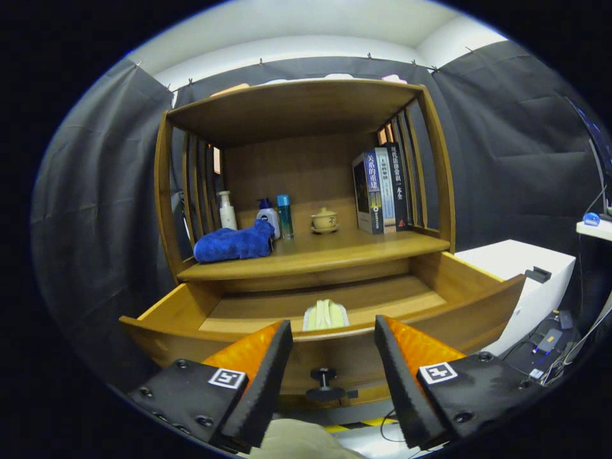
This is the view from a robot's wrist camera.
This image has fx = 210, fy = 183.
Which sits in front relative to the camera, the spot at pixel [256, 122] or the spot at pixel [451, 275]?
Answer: It's the spot at pixel [451, 275].
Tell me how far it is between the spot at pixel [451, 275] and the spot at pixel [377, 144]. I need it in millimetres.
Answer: Close to 563 mm.
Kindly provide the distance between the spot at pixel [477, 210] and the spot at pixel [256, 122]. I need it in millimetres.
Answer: Around 1261 mm.
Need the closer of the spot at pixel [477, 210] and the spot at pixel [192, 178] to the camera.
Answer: The spot at pixel [192, 178] is closer.
